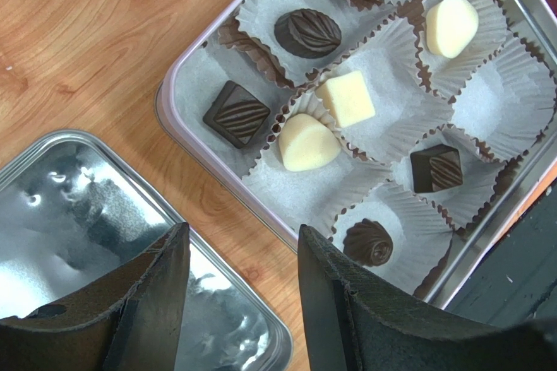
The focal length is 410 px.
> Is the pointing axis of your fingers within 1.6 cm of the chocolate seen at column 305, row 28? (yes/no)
no
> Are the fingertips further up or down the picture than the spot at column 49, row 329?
up
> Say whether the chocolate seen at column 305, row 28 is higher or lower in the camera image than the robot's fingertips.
higher
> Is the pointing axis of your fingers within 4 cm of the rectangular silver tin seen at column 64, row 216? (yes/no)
no
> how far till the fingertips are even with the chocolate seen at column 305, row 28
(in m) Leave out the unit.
0.119
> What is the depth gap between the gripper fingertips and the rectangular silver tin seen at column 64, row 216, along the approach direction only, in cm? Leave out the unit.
3.9
